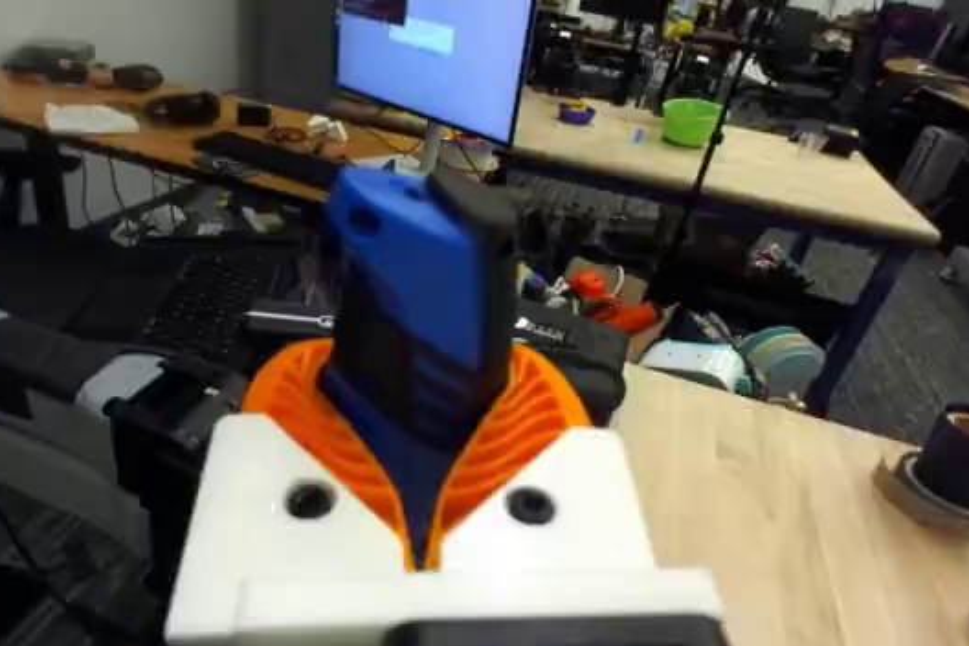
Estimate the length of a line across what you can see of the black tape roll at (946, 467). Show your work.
True size ≈ 8.8 cm
Opposite edges: (945, 412), (945, 498)
Apparent size = 498 - 412 = 86 px
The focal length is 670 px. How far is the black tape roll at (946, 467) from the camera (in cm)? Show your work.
Distance = focal length · true size / apparent size = 670 · 8.8 / 86 = 68.6 cm
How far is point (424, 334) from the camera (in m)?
0.163
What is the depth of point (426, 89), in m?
1.637
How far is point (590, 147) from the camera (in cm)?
239.3
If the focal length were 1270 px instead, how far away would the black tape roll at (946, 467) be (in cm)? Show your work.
Distance = focal length · true size / apparent size = 1270 · 8.8 / 86 = 130.0 cm
